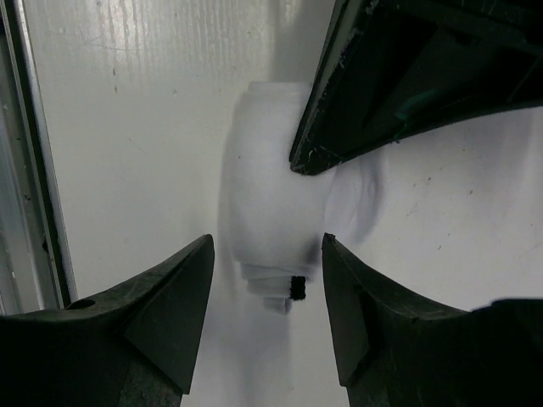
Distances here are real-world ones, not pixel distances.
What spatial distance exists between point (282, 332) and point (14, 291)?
0.488 ft

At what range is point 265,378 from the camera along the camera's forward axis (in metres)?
0.215

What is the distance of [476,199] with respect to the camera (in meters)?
0.209

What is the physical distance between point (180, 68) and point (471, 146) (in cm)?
17.1

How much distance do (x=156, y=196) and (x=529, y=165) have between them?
0.228 metres

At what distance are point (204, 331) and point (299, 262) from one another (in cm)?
8.2

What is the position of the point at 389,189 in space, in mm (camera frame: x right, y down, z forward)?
(65, -7, 197)

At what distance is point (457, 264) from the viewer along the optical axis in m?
0.219

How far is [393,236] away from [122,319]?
173 millimetres

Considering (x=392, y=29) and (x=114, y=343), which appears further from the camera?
(x=392, y=29)

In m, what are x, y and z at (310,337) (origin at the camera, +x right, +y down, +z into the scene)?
(0.020, 0.087, 0.213)

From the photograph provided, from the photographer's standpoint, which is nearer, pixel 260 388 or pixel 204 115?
pixel 204 115

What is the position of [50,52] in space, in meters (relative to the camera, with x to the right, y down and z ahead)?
(-0.103, -0.068, 0.150)

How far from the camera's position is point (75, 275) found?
0.177 metres

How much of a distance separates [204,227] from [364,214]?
0.306 ft

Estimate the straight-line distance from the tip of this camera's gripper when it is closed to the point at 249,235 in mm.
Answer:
14

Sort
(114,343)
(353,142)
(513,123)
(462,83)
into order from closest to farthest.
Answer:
(114,343), (462,83), (353,142), (513,123)

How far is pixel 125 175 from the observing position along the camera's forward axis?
16.8 cm

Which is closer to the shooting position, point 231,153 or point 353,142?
point 353,142

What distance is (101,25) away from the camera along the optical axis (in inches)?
5.92

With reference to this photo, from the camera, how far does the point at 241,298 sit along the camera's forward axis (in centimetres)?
19.7

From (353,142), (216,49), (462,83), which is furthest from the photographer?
(216,49)

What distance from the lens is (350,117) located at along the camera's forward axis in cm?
13.1

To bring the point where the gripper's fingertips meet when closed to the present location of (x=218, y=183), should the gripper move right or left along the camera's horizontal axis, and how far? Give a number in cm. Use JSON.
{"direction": "left", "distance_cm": 2.7}

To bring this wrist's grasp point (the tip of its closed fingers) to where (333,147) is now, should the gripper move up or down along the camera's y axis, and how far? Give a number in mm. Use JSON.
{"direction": "up", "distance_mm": 42}

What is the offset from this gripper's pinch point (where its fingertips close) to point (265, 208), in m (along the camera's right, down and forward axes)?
(-0.001, -0.015, 0.008)

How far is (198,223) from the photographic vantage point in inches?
7.14
